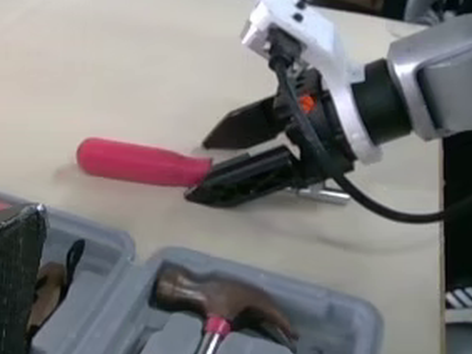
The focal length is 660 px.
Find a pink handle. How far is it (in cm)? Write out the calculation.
Location: (104, 159)
Endpoints: (77, 153), (201, 175)
Span in the image = sqrt((201 - 77)^2 + (175 - 153)^2) = 126 px
Real span ≈ 7.9 cm
Distance = focal length * real span / span in the image = 660 * 7.9 / 126 = 41.4 cm
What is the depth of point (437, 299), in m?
0.35
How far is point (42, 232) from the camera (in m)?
0.10
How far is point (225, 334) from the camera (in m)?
0.30
